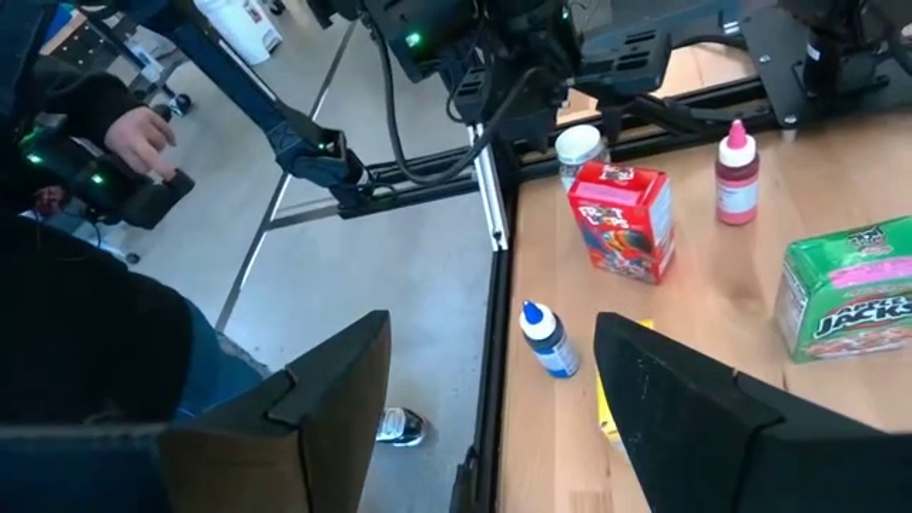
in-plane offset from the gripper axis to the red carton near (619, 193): 0.126 m to the right / 0.033 m down
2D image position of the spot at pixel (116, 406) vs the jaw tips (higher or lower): lower
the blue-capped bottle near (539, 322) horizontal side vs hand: right
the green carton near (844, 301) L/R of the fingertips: right
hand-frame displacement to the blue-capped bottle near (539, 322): 0.059 m to the right / 0.130 m down / 0.239 m forward
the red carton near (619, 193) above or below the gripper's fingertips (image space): above
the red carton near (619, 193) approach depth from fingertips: 0.283 m
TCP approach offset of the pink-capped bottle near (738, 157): 0.302 m
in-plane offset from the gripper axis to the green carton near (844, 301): 0.240 m to the right / 0.077 m down
